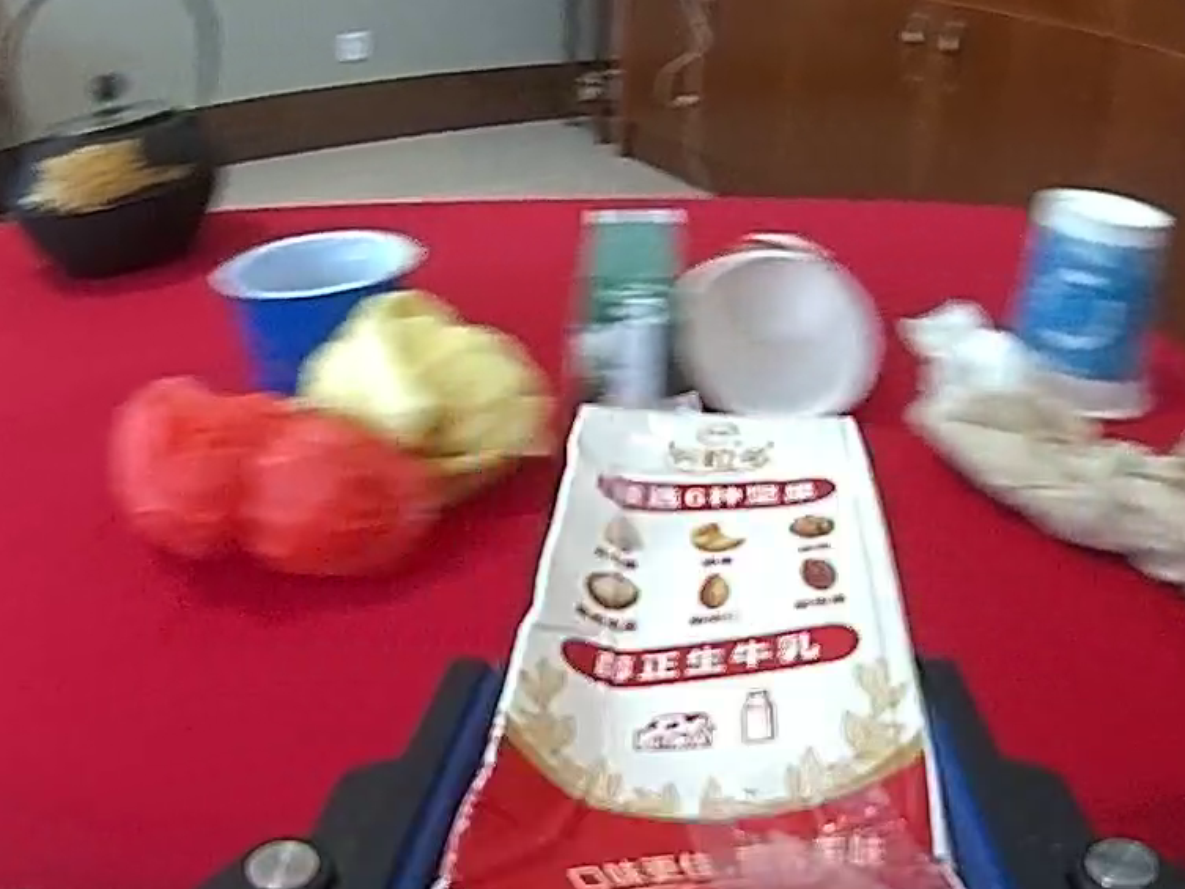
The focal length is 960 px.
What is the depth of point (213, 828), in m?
0.201
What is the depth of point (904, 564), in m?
0.303
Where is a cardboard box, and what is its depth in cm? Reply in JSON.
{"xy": [693, 888], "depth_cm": 8.3}
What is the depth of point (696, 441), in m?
0.158
